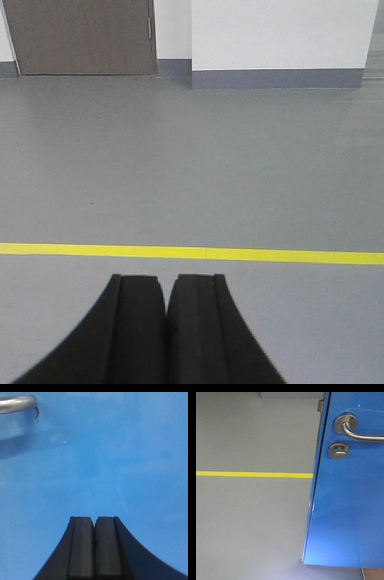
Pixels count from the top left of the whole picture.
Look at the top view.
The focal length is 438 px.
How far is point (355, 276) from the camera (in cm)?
128.3
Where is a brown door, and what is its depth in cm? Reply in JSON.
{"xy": [78, 36], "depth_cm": 271.5}
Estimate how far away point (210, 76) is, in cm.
249.4
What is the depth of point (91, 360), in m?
0.09
